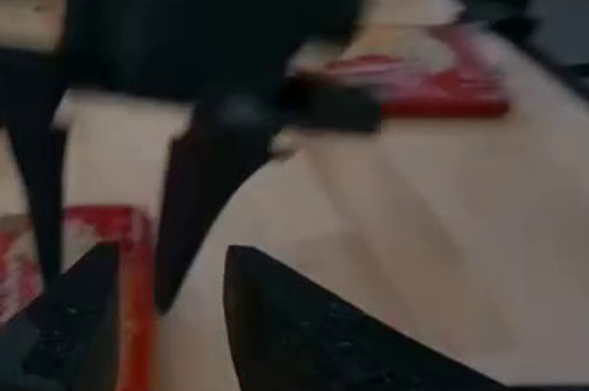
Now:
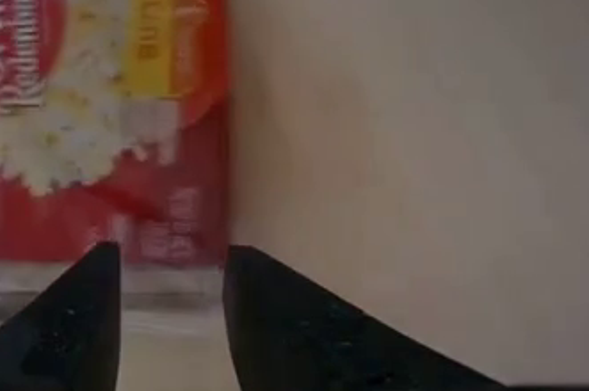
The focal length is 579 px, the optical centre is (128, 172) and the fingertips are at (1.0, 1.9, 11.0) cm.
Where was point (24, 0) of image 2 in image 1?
[12, 301]
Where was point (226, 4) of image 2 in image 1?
[152, 320]
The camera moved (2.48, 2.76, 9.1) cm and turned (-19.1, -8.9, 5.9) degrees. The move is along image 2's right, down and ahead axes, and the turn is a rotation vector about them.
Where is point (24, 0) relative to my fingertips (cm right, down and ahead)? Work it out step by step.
In image 1: (12, 301)
Lens distortion: small
With the camera's turn undone = (12, 301) rotated by (19.1, 8.9, -5.9) degrees = (109, 111)
Disparity in y = 111 − 0 = 111 px
Pixels from centre = 111 − 172 = -61 px
Depth = (focal length × move down − pixels from centre × move ahead) / disparity = (579 × 2.76 − (-61) × 9.1) / 111 = (1598.04 − (-555.1)) / 111 = 2153.14 / 111 = 19.4 cm
Right of the camera = (x − centre x) × depth / focal length = (24 − 128) × 19.4 / 579 = -3.5 cm
Down from the camera = (y − centre y) × depth / focal length = (0 − 172) × 19.4 / 579 = -5.8 cm
From the fingertips = (right, down, depth) − fingertips = (-3.5, -5.8, 19.4) − (1.0, 1.9, 11.0) = (-4.5, -7.7, 8.4) cm
Between the fingers? no
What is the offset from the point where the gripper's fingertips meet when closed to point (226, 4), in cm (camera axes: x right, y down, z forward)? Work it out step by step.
In image 1: (152, 320)
Lens distortion: small
With the camera's turn undone = (152, 320) rotated by (19.1, 8.9, -5.9) degrees = (247, 117)
Disparity in y = 117 − 4 = 113 px
Pixels from centre = 117 − 172 = -55 px
Depth = (focal length × move down − pixels from centre × move ahead) / disparity = (579 × 2.76 − (-55) × 9.1) / 113 = (1598.04 − (-500.5)) / 113 = 2098.54 / 113 = 18.6 cm
Right of the camera = (x − centre x) × depth / focal length = (226 − 128) × 18.6 / 579 = 3.1 cm
Down from the camera = (y − centre y) × depth / focal length = (4 − 172) × 18.6 / 579 = -5.4 cm
From the fingertips = (right, down, depth) − fingertips = (3.1, -5.4, 18.6) − (1.0, 1.9, 11.0) = (2.1, -7.3, 7.6) cm
Between the fingers? no
